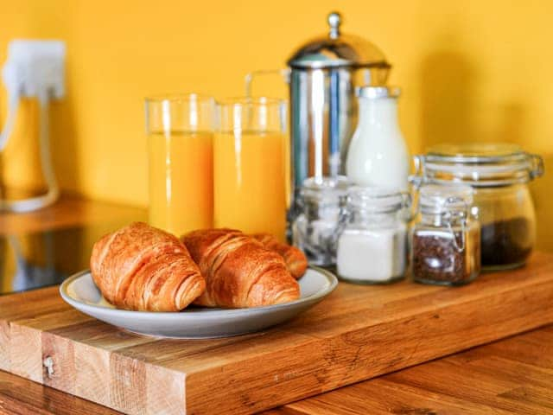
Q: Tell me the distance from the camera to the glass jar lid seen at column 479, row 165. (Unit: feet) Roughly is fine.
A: approx. 4 feet
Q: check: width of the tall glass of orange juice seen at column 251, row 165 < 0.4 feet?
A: yes
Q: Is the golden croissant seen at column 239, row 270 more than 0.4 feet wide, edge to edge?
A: no
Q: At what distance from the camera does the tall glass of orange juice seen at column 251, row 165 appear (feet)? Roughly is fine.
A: approx. 4 feet
